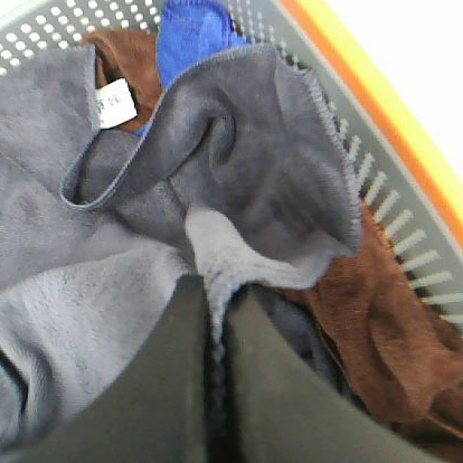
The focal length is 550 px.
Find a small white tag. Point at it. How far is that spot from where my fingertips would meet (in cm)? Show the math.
Where the fingertips would meet: pixel (207, 315), depth ~ 12.1 cm
Small white tag: pixel (112, 104), depth ~ 35.3 cm
Ahead = object depth - fingertip depth = 35.3 - 12.1 = 23.2 cm
Right of the fingertips ~ -6.1 cm
Down from the fingertips ~ -7.4 cm
Distance = sqrt(ahead**2 + right**2 + down**2) = sqrt(23.2**2 + (-6.1)**2 + (-7.4)**2) = 25.1 cm
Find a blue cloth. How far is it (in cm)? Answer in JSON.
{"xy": [194, 32], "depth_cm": 33.4}
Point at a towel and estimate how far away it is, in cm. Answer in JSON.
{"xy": [77, 251], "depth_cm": 35.0}
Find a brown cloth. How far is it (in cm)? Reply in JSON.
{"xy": [389, 341], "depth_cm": 28.3}
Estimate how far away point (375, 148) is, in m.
0.24
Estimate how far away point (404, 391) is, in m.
0.28
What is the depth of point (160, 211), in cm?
35.7
